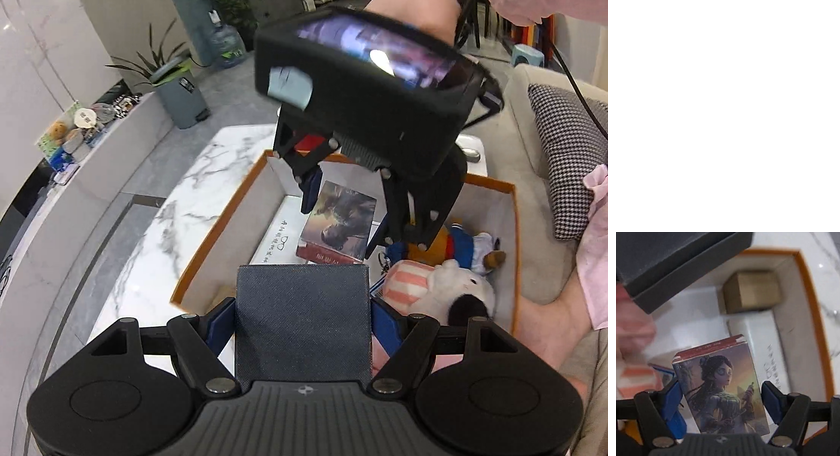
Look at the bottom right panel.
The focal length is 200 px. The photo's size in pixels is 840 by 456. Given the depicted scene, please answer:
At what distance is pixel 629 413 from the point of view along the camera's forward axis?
0.269 feet

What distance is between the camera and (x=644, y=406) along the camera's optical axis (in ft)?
0.257

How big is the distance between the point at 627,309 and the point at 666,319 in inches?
2.78

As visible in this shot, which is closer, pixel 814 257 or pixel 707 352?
pixel 707 352

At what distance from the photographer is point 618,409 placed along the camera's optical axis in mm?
80

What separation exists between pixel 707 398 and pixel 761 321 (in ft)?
0.660

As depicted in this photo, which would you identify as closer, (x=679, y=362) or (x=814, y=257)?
(x=679, y=362)

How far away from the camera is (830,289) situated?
0.352 m

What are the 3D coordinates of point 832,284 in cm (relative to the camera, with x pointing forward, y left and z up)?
(35.5, -21.2, 11.8)

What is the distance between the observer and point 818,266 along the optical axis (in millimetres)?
351

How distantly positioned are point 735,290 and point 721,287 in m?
0.043

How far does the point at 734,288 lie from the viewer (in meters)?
0.259

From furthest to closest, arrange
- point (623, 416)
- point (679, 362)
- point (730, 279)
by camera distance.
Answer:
point (730, 279) → point (679, 362) → point (623, 416)

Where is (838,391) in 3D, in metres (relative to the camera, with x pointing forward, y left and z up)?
(0.337, -0.212, -0.093)

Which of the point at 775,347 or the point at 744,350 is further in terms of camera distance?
the point at 775,347

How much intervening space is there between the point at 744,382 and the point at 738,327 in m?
0.179

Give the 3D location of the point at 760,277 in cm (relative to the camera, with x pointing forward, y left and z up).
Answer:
(25.8, -4.4, 8.9)

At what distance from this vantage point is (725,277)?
270mm

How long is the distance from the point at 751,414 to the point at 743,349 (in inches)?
1.67

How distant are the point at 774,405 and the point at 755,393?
1.9 centimetres

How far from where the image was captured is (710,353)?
0.119 meters

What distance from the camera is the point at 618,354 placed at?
8.49 inches

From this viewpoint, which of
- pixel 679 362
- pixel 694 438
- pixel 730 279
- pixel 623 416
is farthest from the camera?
pixel 730 279
